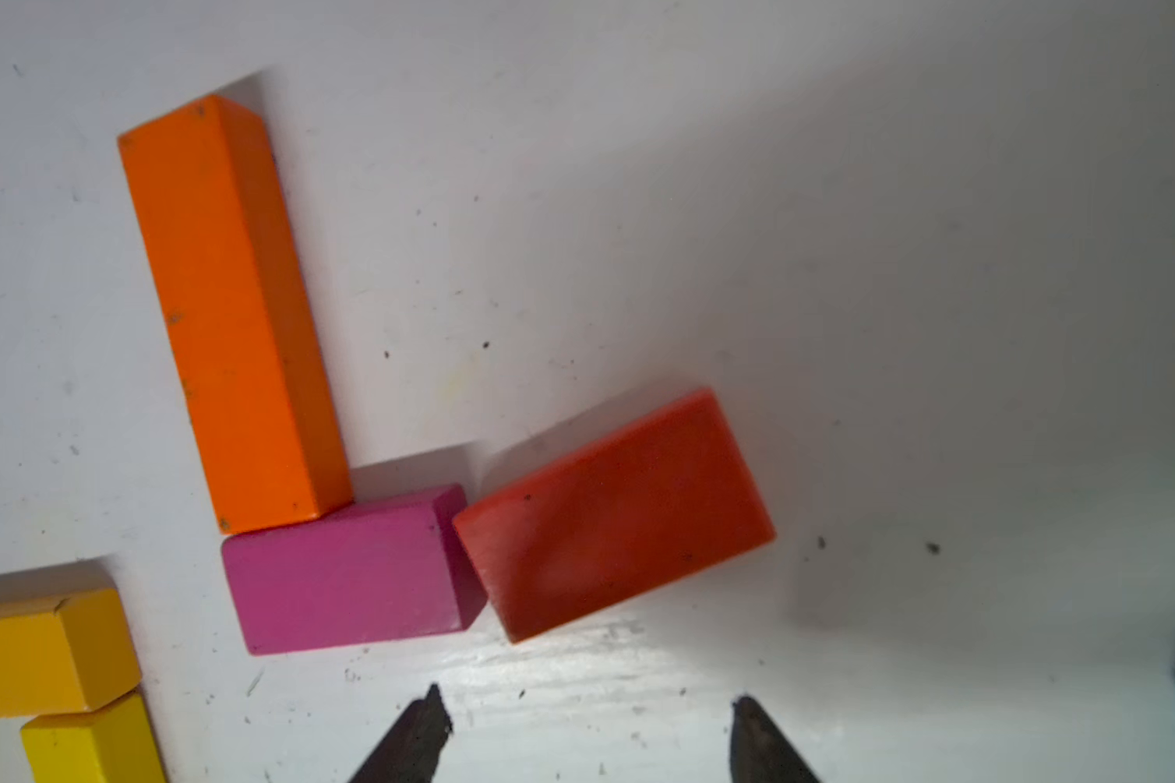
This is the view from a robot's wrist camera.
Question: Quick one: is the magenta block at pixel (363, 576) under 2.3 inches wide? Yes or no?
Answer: yes

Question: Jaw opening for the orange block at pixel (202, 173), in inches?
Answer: 1.2

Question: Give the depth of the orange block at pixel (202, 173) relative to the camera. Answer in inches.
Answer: 4.5

